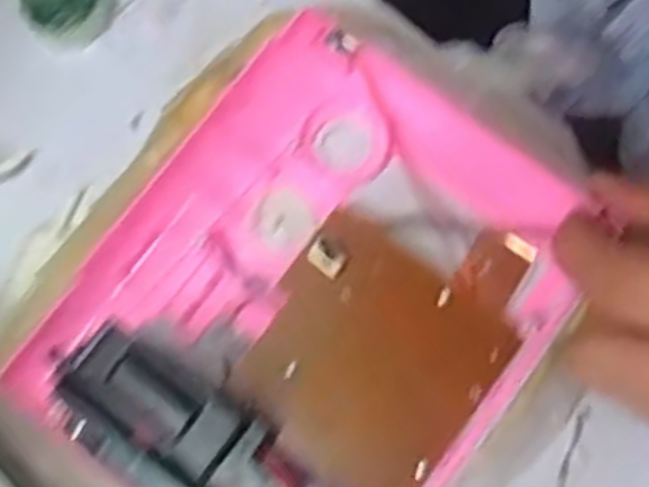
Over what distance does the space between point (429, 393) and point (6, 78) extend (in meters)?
0.208

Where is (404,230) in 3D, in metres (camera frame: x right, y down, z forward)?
(0.027, -0.005, 0.314)

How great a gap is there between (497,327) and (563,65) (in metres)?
0.092

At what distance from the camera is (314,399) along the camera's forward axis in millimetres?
294

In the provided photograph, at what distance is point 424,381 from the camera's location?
295mm

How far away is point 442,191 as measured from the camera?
1.038 ft

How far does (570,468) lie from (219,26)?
0.693 feet

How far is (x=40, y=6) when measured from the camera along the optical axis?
0.353 metres

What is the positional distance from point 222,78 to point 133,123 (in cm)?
5.9

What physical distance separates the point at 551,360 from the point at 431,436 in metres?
0.045

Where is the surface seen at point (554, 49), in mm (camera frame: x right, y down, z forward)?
(78, -66, 311)

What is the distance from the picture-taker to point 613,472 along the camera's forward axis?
0.322 metres

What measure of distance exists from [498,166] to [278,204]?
76 millimetres

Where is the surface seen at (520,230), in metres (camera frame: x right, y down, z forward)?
(0.066, -0.005, 0.310)

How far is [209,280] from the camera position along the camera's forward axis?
310 mm

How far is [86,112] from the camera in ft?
1.182

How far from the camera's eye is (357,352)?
0.297m

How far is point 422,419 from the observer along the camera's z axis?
292 millimetres
